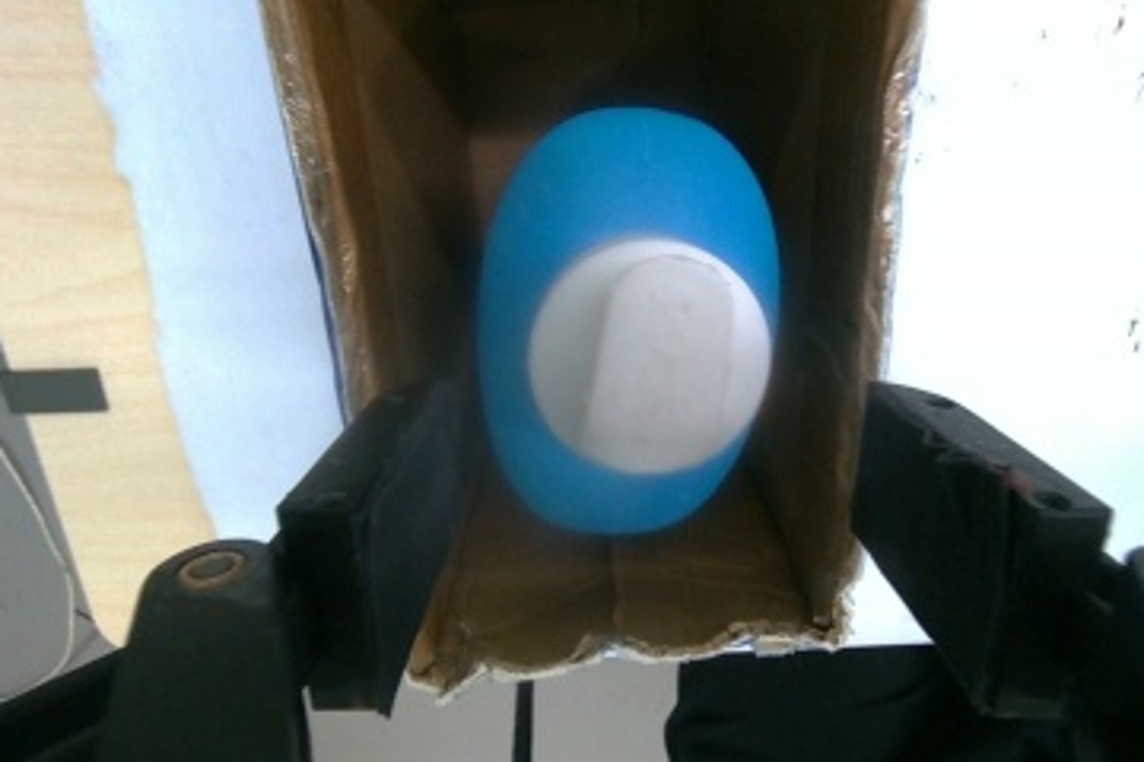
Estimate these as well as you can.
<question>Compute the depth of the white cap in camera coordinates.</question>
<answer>Roughly 0.084 m</answer>
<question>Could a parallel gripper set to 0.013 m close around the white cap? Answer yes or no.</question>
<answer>No</answer>
